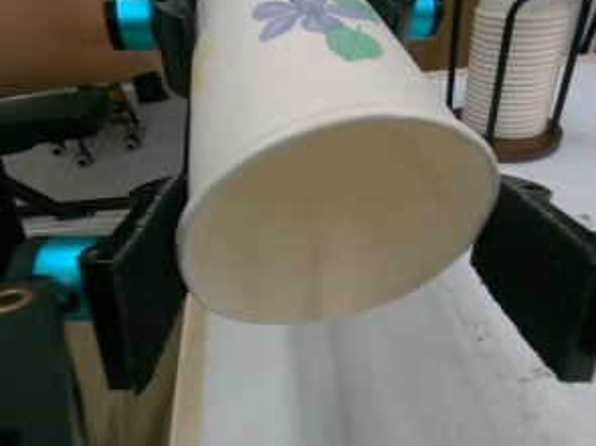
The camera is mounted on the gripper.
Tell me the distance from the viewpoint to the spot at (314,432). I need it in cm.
19.4 centimetres
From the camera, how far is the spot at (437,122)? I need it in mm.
72 millimetres
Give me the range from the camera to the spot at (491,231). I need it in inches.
3.9 inches
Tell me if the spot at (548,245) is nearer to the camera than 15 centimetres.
yes
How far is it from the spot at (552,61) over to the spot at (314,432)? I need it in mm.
335 millimetres
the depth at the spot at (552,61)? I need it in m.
0.349 metres
